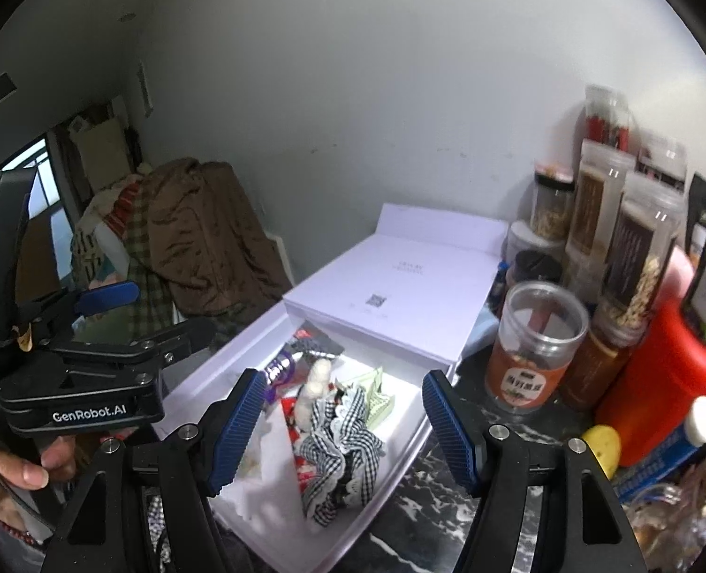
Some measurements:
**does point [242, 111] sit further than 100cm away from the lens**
No

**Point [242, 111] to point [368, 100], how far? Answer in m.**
0.461m

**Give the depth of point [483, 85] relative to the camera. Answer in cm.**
29.9cm

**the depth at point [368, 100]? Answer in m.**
0.434m

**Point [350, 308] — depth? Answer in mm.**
322mm

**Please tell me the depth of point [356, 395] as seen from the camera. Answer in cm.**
23.7cm

